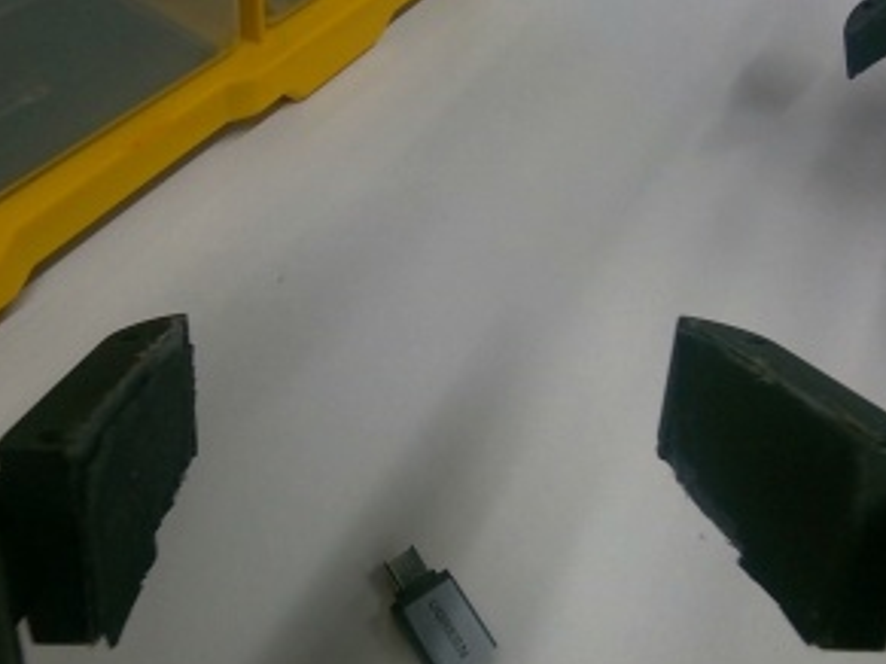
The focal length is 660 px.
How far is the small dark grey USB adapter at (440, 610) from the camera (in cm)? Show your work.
True size ≈ 1.5 cm
Edges: (406, 633), (465, 594)
Size in the image = sqrt((465 - 406)^2 + (633 - 594)^2) = 71 px
Distance = focal length * true size / size in the image = 660 * 1.5 / 71 = 13.9 cm
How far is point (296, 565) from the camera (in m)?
0.15
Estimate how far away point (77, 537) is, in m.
0.07
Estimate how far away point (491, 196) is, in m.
0.22
